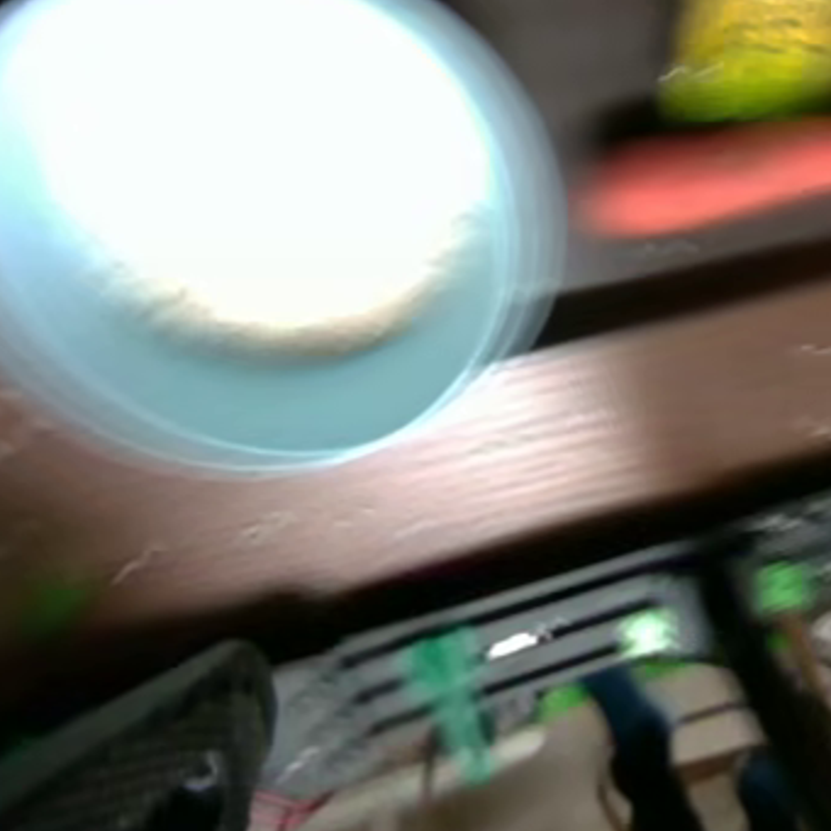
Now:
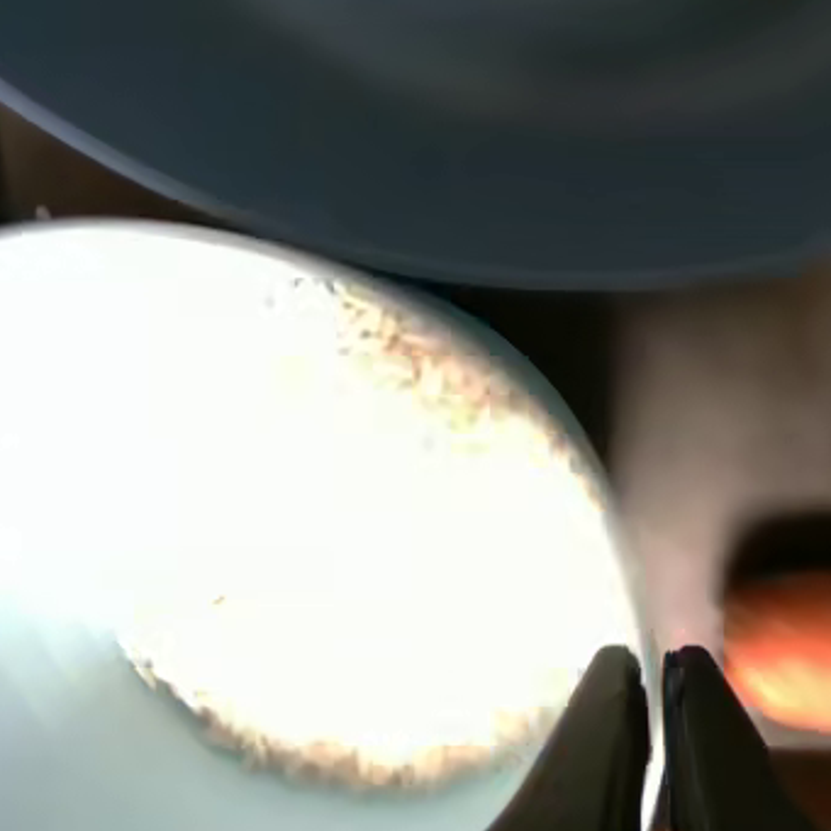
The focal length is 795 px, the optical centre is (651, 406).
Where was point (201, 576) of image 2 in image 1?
[208, 243]
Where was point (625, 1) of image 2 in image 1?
out of view
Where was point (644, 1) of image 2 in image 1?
out of view
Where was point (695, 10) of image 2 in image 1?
out of view
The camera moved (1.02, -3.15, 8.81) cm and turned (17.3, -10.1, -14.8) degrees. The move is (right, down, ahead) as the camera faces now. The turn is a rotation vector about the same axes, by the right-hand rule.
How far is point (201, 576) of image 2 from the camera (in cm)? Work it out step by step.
Match in image 1: (208, 243)
Lens distortion: small
Corrected for the turn = (208, 243) rotated by (-17.3, 10.1, 14.8) degrees = (407, 407)
Disparity in x = 407 - 201 = 206 px
Pixels from centre = 407 - 651 = -244 px
Depth = (focal length · move right - pixels from centre · move ahead) / disparity = (795 · 1.02 - (-244) · 8.81) / 206 = (810.9 - (-2149.64)) / 206 = 2960.54 / 206 = 14.4 cm
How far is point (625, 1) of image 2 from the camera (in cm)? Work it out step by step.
Match in image 1: out of view, so can't triangulate
Depth by eye ≈ 12.7 cm
